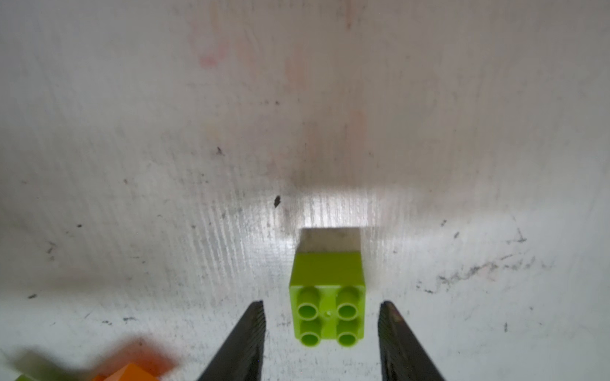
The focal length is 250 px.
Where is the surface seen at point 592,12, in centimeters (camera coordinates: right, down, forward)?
(10.1, -5.9, 7.9)

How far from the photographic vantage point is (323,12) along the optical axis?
84mm

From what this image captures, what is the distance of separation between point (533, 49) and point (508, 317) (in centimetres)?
13.2

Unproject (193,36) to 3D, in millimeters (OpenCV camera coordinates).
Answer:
(-40, -52, 89)

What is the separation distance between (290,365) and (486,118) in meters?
0.171

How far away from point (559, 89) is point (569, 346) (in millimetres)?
152

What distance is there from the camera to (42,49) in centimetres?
9.2

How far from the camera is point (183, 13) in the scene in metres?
0.086

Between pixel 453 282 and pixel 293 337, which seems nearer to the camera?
pixel 453 282

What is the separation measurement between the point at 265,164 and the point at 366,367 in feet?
0.466

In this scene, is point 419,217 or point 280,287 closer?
point 419,217

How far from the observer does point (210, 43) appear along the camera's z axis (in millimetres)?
89

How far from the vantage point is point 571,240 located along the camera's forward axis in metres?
0.117

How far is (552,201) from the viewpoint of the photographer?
0.357ft

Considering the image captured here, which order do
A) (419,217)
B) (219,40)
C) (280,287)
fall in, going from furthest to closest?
(280,287), (419,217), (219,40)

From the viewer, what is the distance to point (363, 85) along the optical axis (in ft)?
0.304

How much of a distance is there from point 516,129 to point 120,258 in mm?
191

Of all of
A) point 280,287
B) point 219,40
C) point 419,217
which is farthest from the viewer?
point 280,287

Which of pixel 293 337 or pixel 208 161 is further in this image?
pixel 293 337

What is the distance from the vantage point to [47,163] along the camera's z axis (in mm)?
111

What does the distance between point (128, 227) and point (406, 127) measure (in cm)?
13.4

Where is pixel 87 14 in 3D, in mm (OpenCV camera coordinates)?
(-75, -57, 87)

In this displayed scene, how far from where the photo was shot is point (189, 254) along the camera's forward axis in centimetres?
12.9
